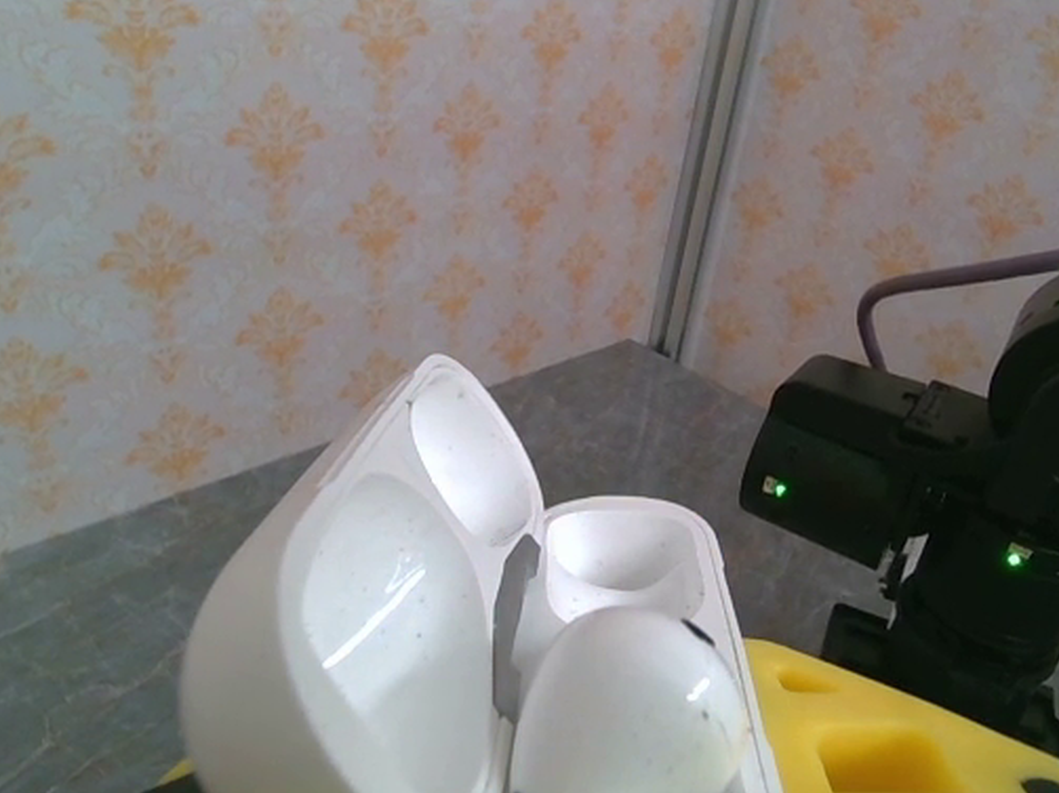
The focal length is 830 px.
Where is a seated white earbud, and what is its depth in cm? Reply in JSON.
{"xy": [634, 722], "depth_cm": 5.2}
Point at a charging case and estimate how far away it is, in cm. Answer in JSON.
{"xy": [344, 728], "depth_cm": 5.0}
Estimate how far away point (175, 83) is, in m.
0.42
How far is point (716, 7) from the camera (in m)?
0.72
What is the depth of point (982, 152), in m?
0.64
